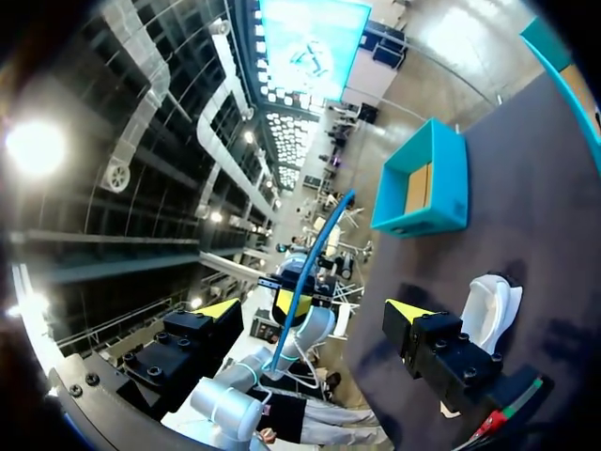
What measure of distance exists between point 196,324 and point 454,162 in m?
0.601

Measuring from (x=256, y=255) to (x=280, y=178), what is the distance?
308.7cm

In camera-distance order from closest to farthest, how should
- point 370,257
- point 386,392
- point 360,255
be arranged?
point 386,392, point 370,257, point 360,255

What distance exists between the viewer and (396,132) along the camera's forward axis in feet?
10.425

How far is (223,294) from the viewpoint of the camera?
22.851ft

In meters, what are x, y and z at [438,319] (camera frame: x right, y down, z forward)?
(0.053, 0.038, 0.066)

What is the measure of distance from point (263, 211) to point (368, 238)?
5.052m

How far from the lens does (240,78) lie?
190.48 inches

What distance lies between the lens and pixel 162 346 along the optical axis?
0.159 feet

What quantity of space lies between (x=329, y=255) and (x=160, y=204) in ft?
15.294

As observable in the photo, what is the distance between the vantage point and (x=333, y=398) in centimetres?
214.8

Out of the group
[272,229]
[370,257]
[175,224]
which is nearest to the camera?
[370,257]

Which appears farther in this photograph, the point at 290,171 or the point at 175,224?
the point at 290,171

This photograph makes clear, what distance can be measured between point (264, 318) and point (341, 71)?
17.161 feet

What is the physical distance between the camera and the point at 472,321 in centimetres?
22.6

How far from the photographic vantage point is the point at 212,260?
6161mm

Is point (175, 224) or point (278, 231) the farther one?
point (278, 231)

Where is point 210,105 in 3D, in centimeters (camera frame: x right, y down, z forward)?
(-299.2, -364.7, 433.1)

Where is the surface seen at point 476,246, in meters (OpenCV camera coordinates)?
(0.386, 0.037, 0.351)

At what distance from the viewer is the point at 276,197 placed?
744.6 cm

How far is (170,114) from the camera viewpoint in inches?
127.59

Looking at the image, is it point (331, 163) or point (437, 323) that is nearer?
point (437, 323)

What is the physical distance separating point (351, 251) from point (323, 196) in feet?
10.599
